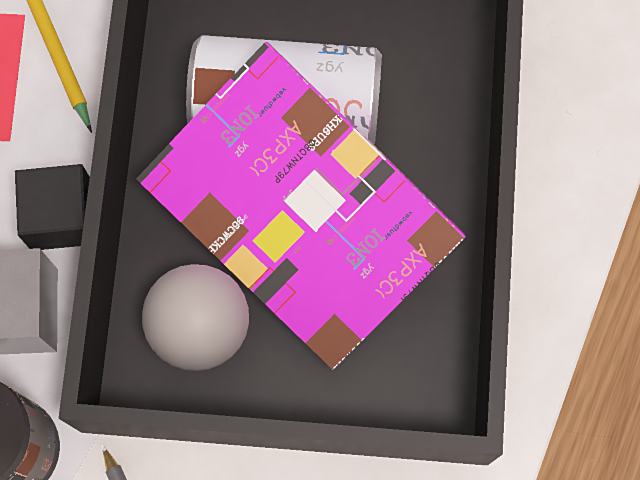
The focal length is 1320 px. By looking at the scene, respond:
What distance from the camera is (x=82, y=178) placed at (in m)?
0.841

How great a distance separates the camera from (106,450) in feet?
2.735

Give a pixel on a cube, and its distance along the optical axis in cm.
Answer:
(51, 206), 83.5 cm

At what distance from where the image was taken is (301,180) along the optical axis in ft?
2.693

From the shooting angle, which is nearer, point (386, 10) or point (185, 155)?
point (185, 155)

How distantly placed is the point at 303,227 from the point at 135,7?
0.187 m

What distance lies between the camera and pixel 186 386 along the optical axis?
846 millimetres

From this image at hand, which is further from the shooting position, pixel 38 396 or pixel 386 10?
pixel 386 10

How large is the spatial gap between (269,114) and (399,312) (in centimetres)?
15.6

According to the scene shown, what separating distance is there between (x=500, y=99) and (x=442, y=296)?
0.437ft

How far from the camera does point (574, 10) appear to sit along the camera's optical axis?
3.001 feet

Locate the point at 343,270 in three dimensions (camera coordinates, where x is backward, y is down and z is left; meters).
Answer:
(-0.825, 0.019, -0.015)

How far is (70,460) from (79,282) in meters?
0.125

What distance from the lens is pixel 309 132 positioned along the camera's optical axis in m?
0.817

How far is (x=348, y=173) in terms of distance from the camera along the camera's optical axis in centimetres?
81.8

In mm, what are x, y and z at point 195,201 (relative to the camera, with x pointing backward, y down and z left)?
(-828, -24, 78)

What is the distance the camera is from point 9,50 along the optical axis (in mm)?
906
